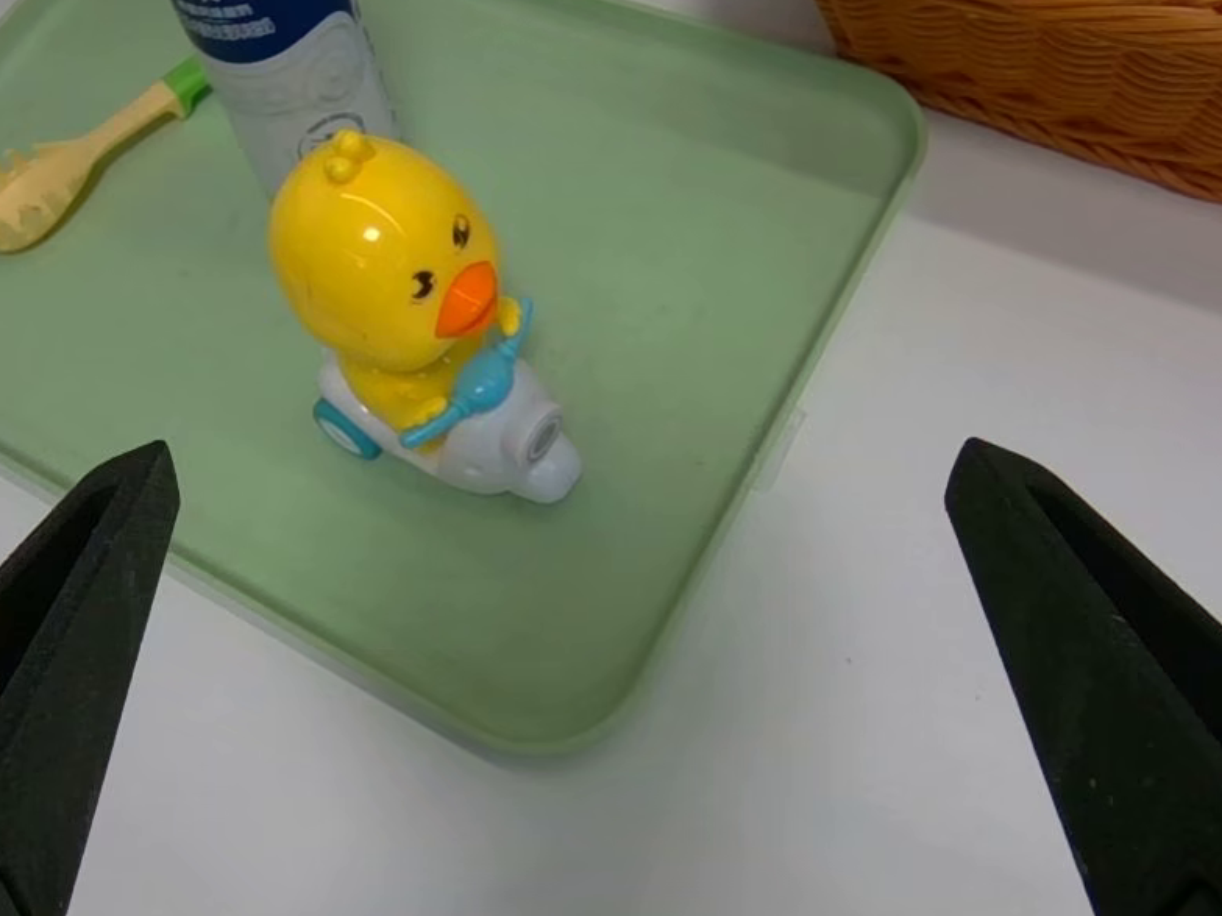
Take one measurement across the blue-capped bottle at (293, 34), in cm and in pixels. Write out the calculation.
Real span ≈ 4.5 cm
Endpoints: (208, 73), (355, 6)
Apparent span = √((355 - 208)² + (73 - 6)²) = 162 px
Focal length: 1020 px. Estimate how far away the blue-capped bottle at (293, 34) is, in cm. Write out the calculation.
Distance from the camera = focal length × real span / apparent span = 1020 × 4.5 / 162 = 28.3 cm
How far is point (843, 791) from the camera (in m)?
0.273
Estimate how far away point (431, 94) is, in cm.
39.5
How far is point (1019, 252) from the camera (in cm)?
32.9
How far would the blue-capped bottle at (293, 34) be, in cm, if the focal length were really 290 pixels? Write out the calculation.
Distance from the camera = focal length × real span / apparent span = 290 × 4.5 / 162 = 8.1 cm
